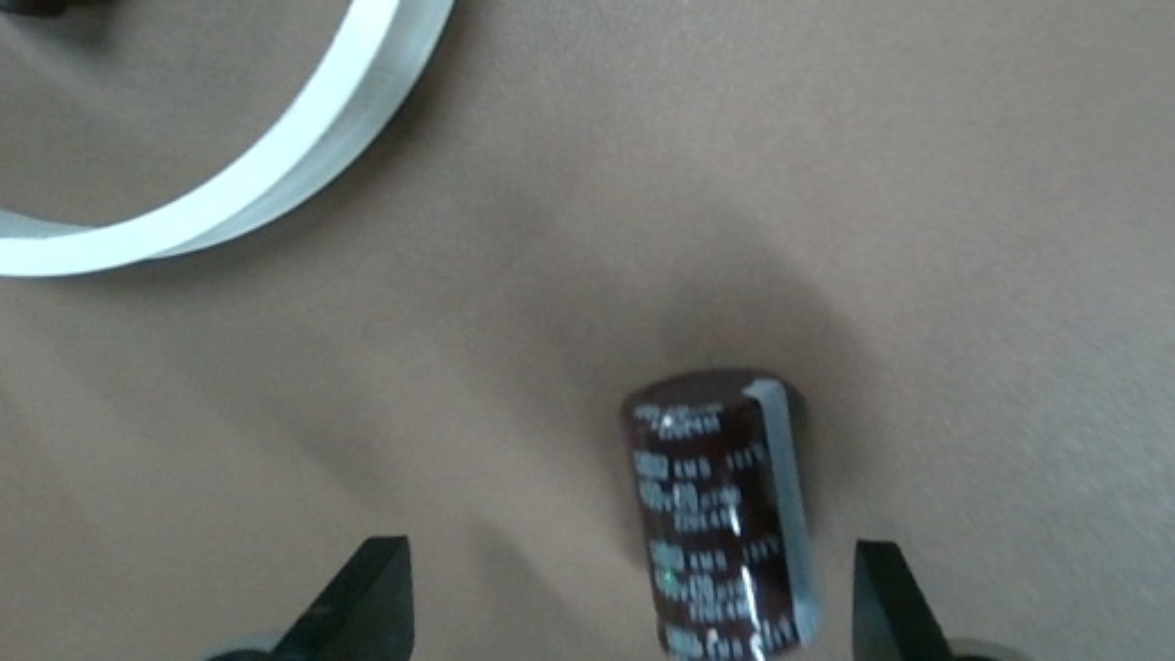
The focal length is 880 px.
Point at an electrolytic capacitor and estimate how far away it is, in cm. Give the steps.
Location: (718, 517)
Edges: (644, 531), (801, 510)
Span in the image = √((801 - 644)² + (531 - 510)²) = 158 px
Physical span ≈ 2.8 cm
Distance from the camera = focal length · physical span / span in the image = 880 · 2.8 / 158 = 15.6 cm
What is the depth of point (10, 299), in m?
0.18
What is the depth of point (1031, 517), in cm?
17.0
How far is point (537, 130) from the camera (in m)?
0.17
